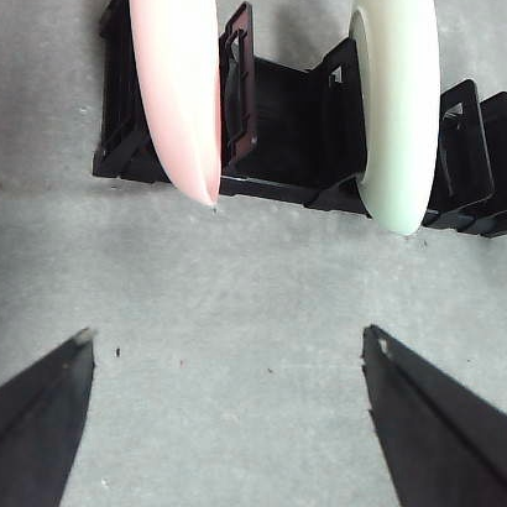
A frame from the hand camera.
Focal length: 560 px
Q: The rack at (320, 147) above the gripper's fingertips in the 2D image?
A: yes
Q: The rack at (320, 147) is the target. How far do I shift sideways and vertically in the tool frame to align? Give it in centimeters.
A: right 7.2 cm, down 3.9 cm
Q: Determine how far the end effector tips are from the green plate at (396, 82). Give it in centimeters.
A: 24.2 cm
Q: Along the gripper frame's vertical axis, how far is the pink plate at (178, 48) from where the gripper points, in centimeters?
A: up 5.1 cm
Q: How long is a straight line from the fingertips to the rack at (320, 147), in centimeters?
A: 34.4 cm
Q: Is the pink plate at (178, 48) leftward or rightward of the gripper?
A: left
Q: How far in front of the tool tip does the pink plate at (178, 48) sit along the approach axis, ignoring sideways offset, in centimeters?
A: 15.6 cm
